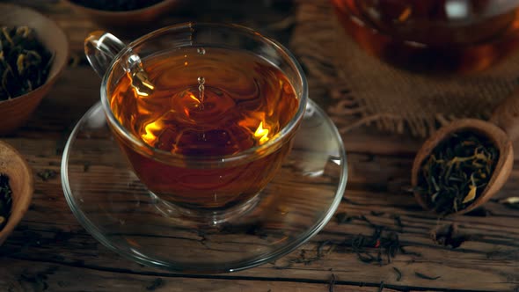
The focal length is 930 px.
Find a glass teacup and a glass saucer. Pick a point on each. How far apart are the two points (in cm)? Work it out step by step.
Glass teacup: pixel (201, 113), depth ≈ 44.6 cm
Glass saucer: pixel (204, 244), depth ≈ 43.4 cm
Offset in the image plane ≈ 6.2 cm
Depth offset = 44.6 − 43.4 = 1.2 cm
Straight-line distance = √(offset in the image plane² + depth offset²) = √(6.2² + 1.2²) = 6.3 cm
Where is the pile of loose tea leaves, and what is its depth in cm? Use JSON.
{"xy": [456, 171], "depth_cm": 46.8}
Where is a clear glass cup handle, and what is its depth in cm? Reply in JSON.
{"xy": [102, 50], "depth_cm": 45.0}
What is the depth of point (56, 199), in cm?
46.5
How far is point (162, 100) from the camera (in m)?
0.45
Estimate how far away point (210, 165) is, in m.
0.40
